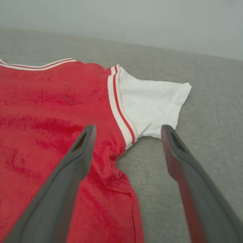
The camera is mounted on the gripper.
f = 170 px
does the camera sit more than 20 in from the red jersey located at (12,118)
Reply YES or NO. NO
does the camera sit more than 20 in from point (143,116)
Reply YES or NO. NO
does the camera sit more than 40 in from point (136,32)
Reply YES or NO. NO
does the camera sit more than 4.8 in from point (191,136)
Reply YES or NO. YES
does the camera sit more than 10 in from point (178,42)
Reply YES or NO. YES
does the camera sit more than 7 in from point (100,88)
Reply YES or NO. YES
